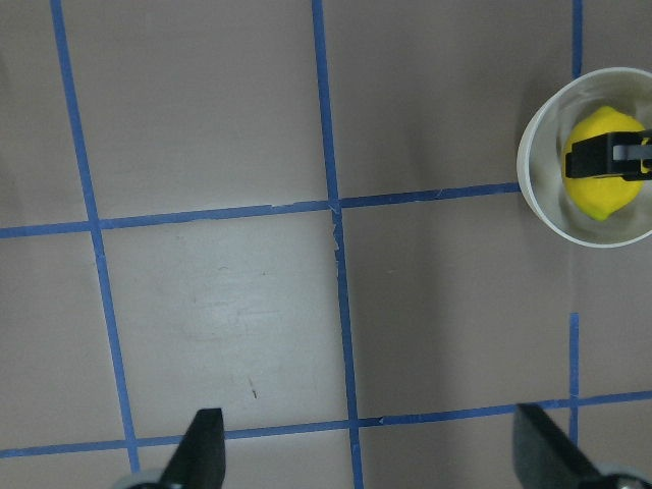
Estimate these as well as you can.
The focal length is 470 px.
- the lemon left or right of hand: right
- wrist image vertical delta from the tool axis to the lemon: up 71 mm
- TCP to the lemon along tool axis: 270 mm
